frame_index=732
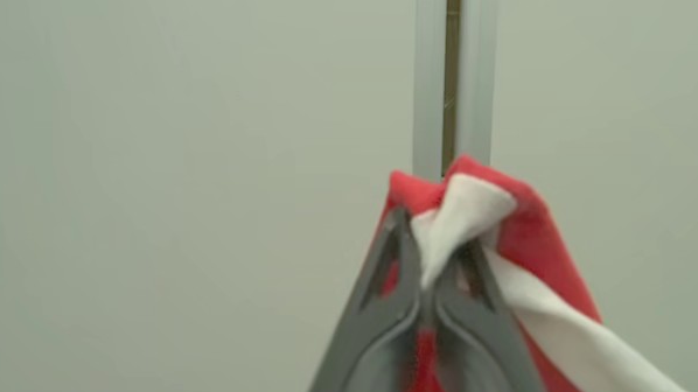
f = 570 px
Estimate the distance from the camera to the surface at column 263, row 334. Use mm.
~559 millimetres

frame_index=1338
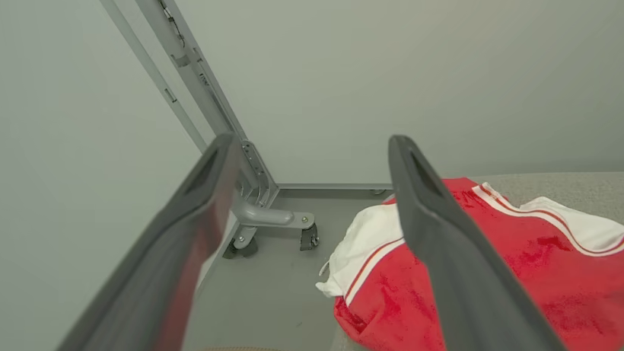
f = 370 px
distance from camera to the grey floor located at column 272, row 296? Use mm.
~866 millimetres

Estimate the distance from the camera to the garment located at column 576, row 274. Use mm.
~296 millimetres

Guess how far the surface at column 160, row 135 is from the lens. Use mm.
~750 millimetres

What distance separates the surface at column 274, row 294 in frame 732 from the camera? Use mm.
~557 millimetres

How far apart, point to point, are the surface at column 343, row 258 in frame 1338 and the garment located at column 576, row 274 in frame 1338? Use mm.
~218 millimetres

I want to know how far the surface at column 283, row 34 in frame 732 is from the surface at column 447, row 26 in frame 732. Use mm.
~164 millimetres

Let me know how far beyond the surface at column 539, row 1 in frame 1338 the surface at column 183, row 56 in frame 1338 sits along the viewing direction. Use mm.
~278 millimetres

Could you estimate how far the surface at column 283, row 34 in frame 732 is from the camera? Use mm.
~535 millimetres

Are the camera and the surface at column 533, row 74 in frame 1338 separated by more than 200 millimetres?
yes

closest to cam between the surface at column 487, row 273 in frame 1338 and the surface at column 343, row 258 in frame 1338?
the surface at column 487, row 273 in frame 1338

